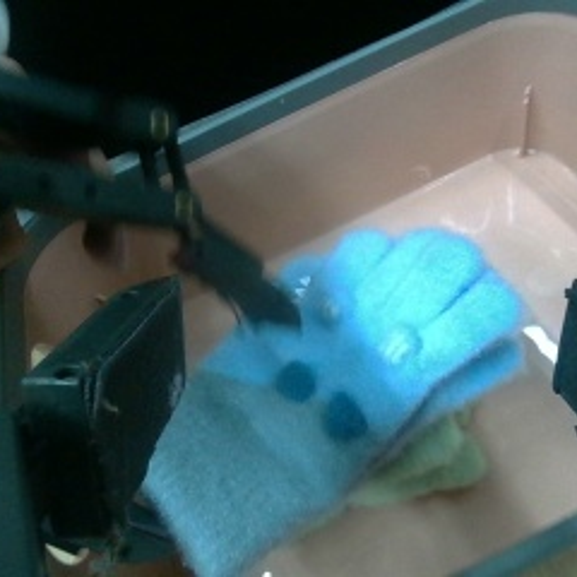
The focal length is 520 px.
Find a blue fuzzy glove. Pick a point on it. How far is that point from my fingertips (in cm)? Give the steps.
Where the fingertips would meet: pixel (360, 318), depth ~ 11.2 cm
Blue fuzzy glove: pixel (304, 402), depth ~ 16.1 cm
Forward = object depth - fingertip depth = 16.1 - 11.2 = 4.9 cm
Right of the fingertips ~ -1.3 cm
Down from the fingertips ~ 2.9 cm
Total distance = sqrt(forward**2 + right**2 + down**2) = sqrt(4.9**2 + (-1.3)**2 + 2.9**2) = 5.8 cm
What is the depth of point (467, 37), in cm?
23.1
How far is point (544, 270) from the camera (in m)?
0.24
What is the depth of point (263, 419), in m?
0.16
